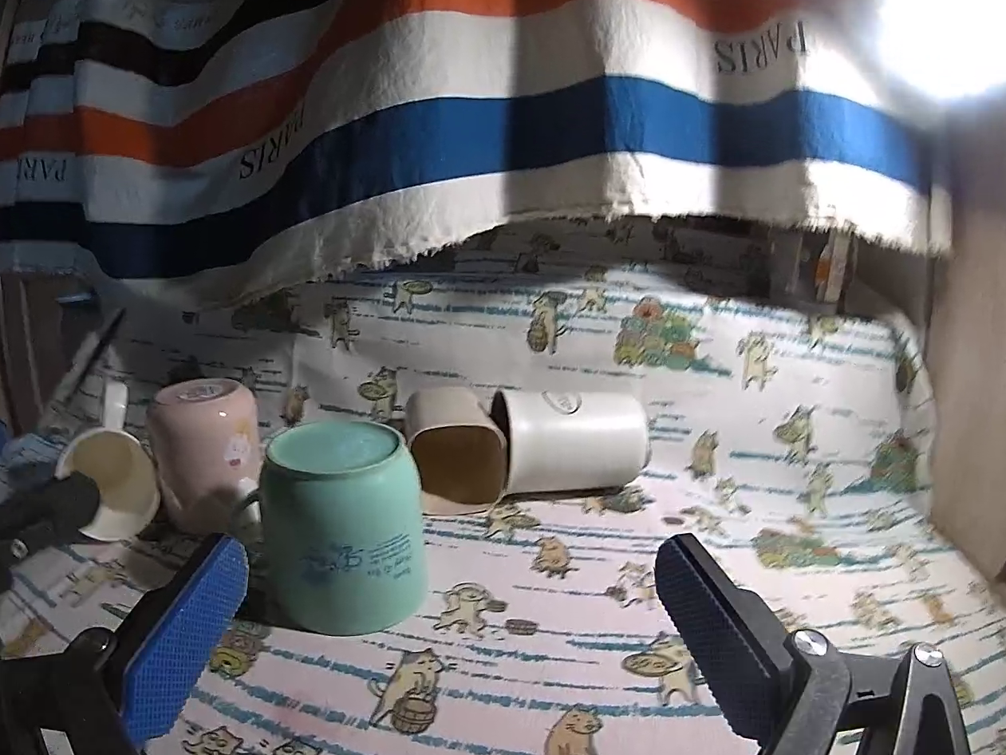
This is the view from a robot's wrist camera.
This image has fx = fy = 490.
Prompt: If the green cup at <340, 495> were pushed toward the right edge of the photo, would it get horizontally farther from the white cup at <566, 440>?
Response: No.

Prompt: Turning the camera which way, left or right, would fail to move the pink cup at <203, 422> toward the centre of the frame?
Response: Right.

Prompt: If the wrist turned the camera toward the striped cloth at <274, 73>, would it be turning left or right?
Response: Left.

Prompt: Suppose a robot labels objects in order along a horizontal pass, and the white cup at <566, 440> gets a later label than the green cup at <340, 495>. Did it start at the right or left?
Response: Left.

